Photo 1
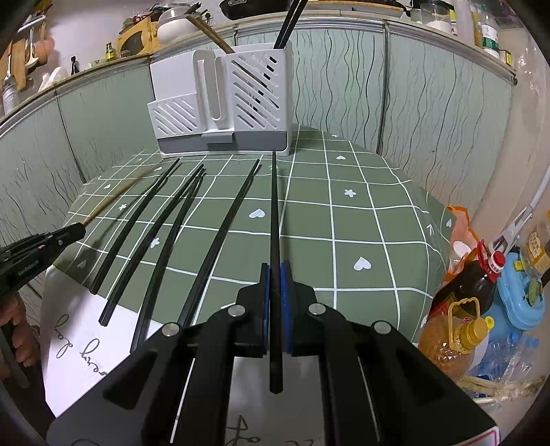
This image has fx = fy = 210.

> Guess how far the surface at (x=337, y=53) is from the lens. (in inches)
It's about 16.5 inches away.
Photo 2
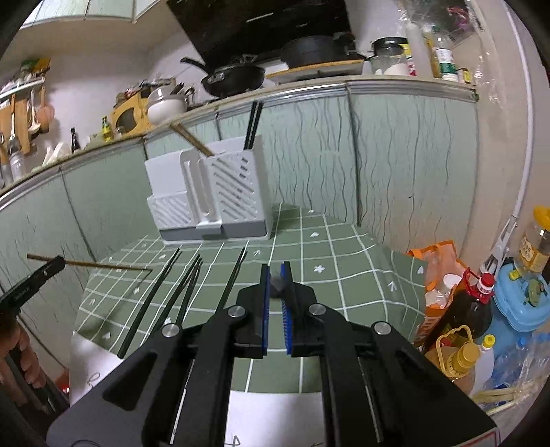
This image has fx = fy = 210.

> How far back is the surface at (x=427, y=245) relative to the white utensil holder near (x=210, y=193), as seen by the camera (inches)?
Depth difference is 9.2 inches.
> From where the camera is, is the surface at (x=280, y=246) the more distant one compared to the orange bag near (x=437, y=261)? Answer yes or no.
No
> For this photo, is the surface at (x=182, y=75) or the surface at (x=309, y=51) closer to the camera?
Looks like the surface at (x=309, y=51).
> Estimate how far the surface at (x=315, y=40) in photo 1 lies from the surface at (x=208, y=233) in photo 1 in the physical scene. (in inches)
I'd say 22.8 inches.
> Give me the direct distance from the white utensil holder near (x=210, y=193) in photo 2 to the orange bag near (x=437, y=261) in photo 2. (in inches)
25.4 inches or so.
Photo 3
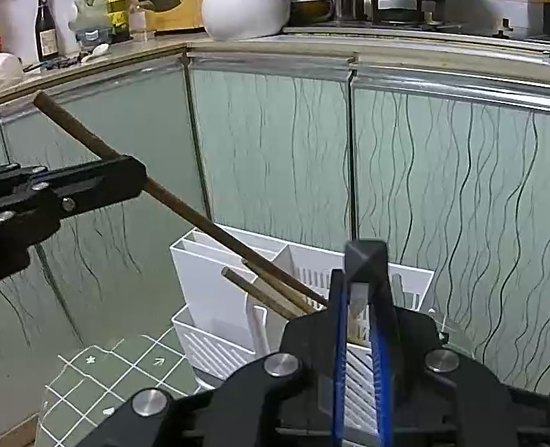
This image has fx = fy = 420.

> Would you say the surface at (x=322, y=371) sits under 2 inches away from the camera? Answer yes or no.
No
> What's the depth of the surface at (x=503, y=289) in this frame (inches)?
About 22.9 inches from the camera.
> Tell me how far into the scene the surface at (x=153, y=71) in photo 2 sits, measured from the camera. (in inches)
Somewhere near 48.0 inches.
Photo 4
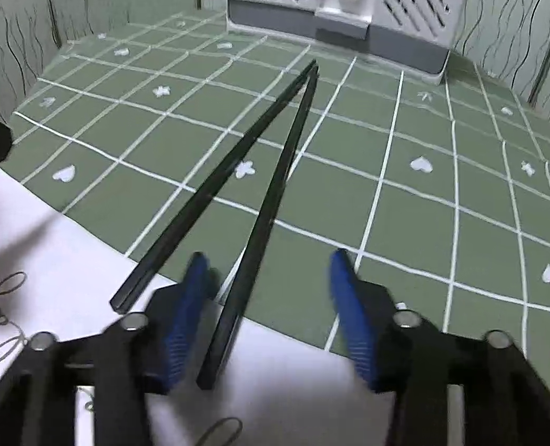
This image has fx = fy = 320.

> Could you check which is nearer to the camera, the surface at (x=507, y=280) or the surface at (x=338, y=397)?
The surface at (x=338, y=397) is closest.
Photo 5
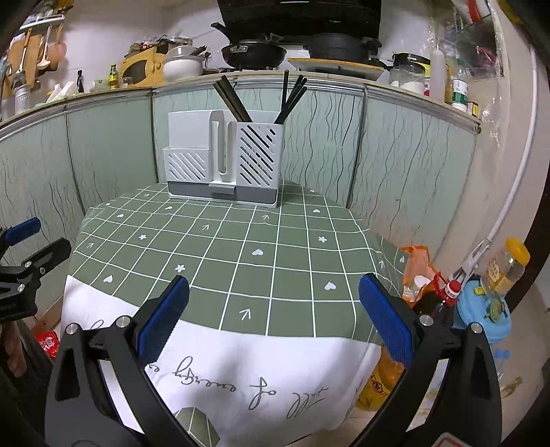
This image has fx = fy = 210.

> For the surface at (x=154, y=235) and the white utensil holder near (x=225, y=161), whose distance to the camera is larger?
Looks like the white utensil holder near (x=225, y=161).
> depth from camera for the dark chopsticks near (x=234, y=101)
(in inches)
It's 12.3 inches away.
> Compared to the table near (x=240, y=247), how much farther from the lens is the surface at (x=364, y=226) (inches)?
Something like 2.5 inches.
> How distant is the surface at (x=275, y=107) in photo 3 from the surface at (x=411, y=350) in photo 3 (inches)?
Roughly 28.3 inches in a straight line.
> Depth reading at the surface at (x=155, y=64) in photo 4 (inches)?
9.9 inches or so.
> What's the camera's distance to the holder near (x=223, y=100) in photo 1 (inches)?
Around 10.6 inches.
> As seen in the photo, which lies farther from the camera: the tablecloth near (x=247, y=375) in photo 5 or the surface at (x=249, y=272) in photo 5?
Looks like the surface at (x=249, y=272) in photo 5.
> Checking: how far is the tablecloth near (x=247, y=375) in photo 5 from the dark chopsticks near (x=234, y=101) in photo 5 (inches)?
Around 14.8 inches.
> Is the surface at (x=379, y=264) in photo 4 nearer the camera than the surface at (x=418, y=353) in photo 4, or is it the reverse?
The surface at (x=418, y=353) in photo 4 is the nearer one.
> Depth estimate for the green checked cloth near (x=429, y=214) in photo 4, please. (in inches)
Somewhere near 6.4 inches.
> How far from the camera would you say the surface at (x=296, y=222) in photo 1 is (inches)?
7.9 inches from the camera.
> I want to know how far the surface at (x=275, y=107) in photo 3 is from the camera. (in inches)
The camera is 30.1 inches from the surface at (x=275, y=107) in photo 3.
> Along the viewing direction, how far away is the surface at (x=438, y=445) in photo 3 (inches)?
Approximately 2.7 inches.
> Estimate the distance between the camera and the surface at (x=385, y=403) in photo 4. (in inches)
About 4.1 inches.
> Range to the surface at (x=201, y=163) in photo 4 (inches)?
7.0 inches from the camera.
